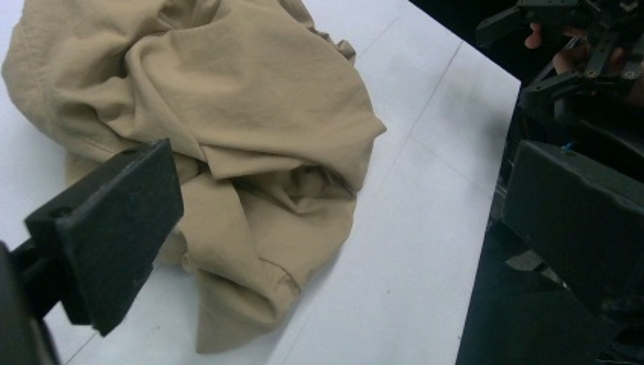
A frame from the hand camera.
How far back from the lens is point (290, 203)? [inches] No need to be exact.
8 in

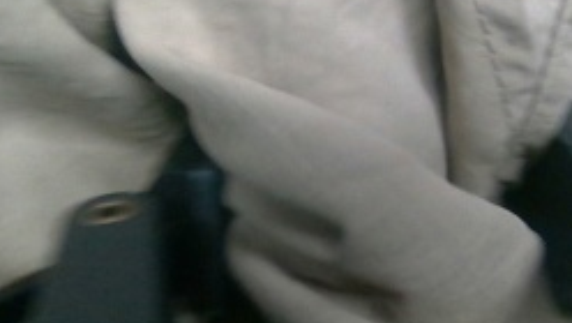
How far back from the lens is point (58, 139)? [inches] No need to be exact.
4 in

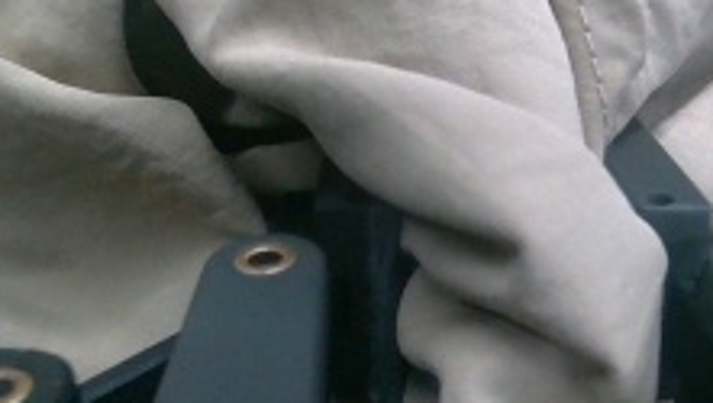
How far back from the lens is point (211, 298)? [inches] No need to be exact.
3 in

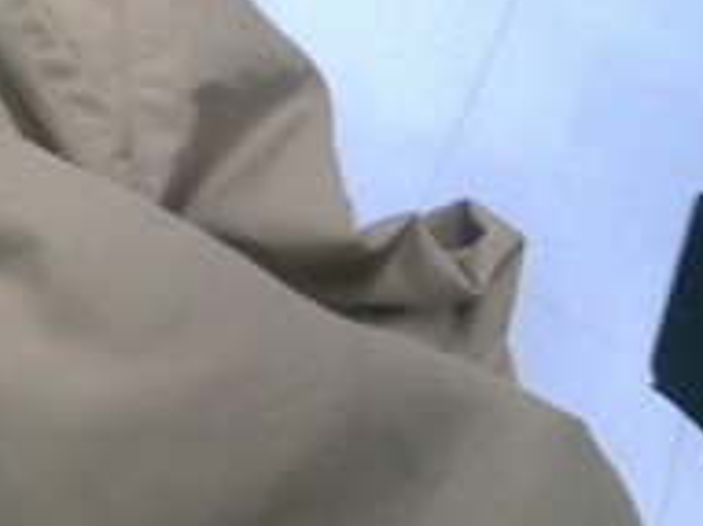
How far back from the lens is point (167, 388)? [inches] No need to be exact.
3 in

